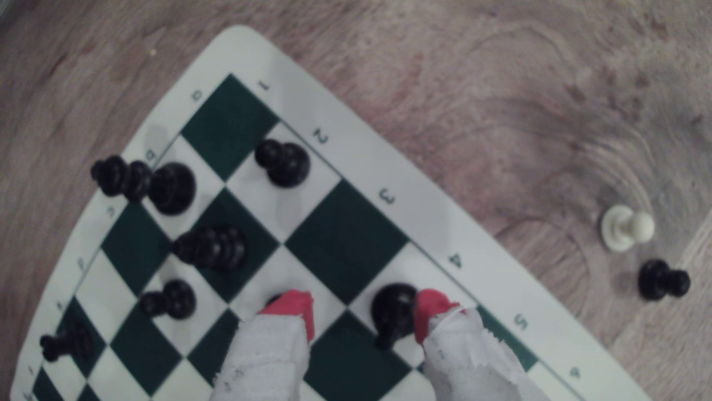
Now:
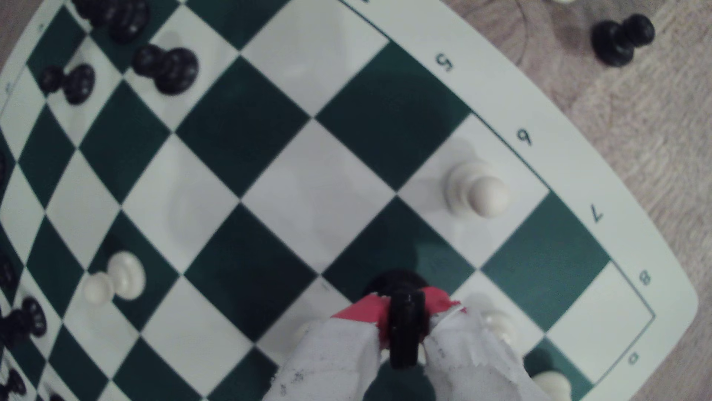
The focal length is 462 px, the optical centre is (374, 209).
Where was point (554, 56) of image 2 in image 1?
[607, 302]
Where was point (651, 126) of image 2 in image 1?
[673, 343]
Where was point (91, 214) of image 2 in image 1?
out of view
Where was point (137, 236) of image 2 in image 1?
out of view
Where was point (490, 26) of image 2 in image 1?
[559, 284]
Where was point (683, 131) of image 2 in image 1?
[698, 334]
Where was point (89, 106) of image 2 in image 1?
[192, 323]
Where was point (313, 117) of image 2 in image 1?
[413, 368]
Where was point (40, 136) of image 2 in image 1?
[134, 332]
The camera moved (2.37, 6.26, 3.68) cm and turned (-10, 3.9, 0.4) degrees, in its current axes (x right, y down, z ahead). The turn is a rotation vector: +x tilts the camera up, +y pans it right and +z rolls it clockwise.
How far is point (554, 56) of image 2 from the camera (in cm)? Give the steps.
Same point in image 1: (607, 302)
Lens distortion: too large to triangulate
Depth ≈ 14.1 cm
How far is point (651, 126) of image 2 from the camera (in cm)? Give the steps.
Same point in image 1: (673, 343)
Lens distortion: too large to triangulate
Depth ≈ 14.0 cm
